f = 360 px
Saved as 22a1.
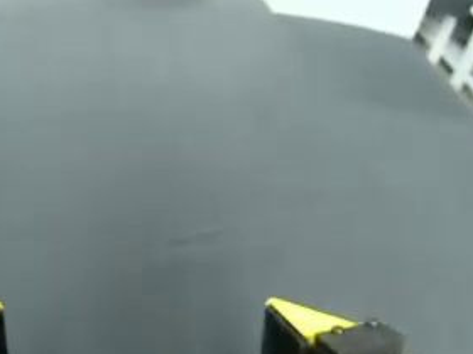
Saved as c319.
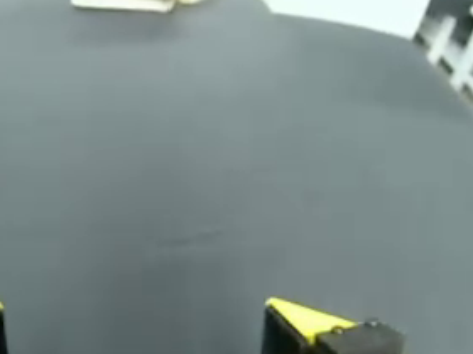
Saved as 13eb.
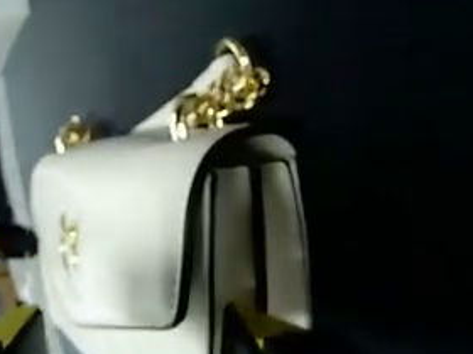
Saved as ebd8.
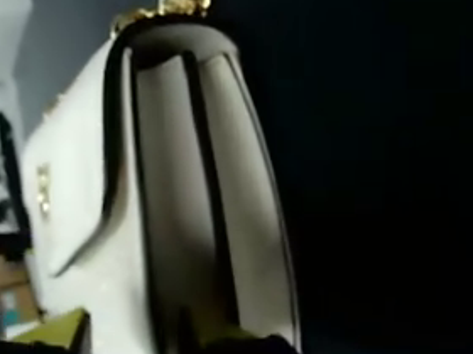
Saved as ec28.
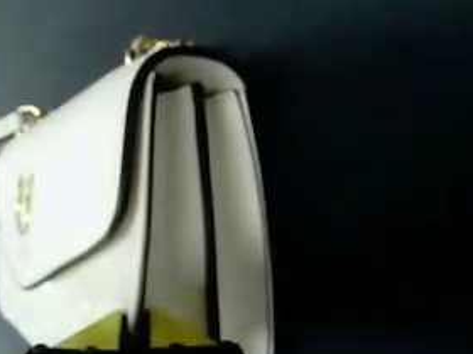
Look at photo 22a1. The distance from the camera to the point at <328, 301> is 23.2 cm.
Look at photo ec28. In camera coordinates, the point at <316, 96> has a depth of 13.2 cm.
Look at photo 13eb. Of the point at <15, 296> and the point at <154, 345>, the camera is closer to the point at <154, 345>.
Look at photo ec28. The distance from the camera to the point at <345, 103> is 12.6 cm.
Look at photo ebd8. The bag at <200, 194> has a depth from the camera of 10.0 cm.
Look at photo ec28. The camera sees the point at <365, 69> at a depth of 11.9 cm.
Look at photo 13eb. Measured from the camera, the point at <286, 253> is 12.4 cm away.
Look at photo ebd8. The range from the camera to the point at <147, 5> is 16.1 cm.
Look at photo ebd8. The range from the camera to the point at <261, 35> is 11.2 cm.
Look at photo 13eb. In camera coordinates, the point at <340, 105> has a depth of 11.3 cm.
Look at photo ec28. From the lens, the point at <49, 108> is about 26.6 cm away.
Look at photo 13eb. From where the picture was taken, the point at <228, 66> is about 12.9 cm away.
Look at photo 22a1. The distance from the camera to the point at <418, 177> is 34.3 cm.
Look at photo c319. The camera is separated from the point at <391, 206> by 30.6 cm.
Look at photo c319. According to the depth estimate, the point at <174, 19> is 43.2 cm from the camera.
